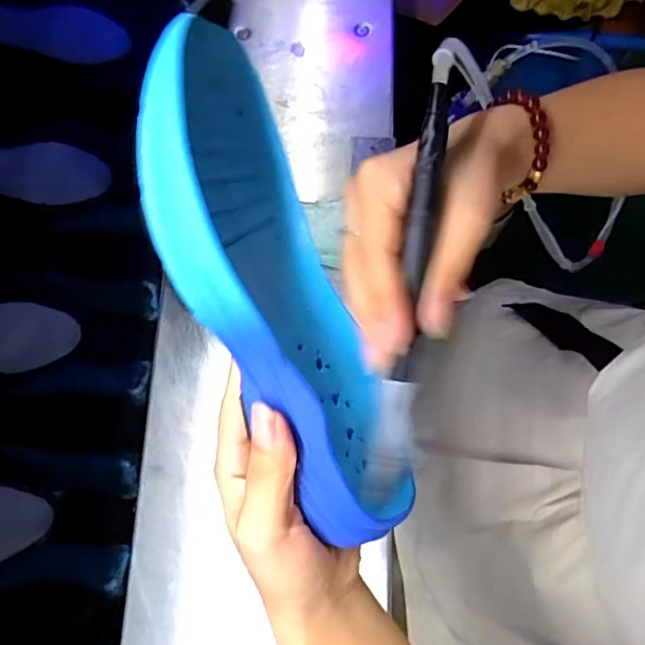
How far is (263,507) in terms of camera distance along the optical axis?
0.233m

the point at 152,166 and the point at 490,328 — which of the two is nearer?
the point at 152,166

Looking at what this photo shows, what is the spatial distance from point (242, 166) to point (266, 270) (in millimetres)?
50

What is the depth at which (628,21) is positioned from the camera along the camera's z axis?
36.33 inches

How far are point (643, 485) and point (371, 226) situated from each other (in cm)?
17.4

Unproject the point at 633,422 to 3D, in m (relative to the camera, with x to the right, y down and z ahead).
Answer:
(0.156, 0.050, 0.282)

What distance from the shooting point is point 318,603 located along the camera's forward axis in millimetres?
265

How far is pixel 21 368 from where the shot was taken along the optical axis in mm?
607

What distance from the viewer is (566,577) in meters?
0.387

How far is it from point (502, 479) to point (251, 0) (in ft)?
1.974

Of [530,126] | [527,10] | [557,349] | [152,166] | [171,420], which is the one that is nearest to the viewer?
[152,166]

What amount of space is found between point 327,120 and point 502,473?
16.21 inches

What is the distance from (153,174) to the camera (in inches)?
8.48

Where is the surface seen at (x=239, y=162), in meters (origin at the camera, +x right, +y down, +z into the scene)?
(-0.039, -0.074, 0.264)

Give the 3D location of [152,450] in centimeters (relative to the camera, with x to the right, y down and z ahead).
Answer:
(-15.9, 12.0, 54.8)

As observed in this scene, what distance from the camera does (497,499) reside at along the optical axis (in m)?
0.422

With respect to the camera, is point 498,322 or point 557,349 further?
point 498,322

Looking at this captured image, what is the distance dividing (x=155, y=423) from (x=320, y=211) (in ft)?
0.851

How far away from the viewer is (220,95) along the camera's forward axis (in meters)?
0.257

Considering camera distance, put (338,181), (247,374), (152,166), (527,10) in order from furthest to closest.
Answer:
(527,10)
(338,181)
(247,374)
(152,166)

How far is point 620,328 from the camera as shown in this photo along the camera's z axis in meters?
0.443

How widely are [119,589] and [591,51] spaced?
0.640 meters

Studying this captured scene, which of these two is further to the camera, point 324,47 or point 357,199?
point 324,47
